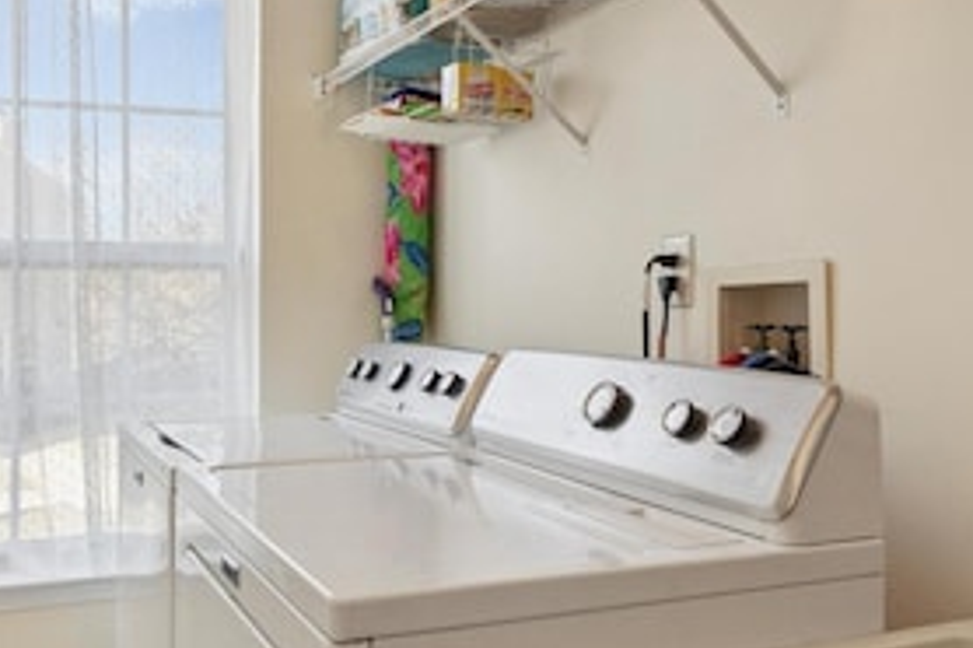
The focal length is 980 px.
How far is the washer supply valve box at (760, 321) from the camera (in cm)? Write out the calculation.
Edges: (705, 318), (833, 318)
Physical span ≈ 21.1 cm
Span in pixels = 833 − 705 = 128 px
Depth = focal length × physical span / span in pixels = 980 × 21.1 / 128 = 161.5 cm
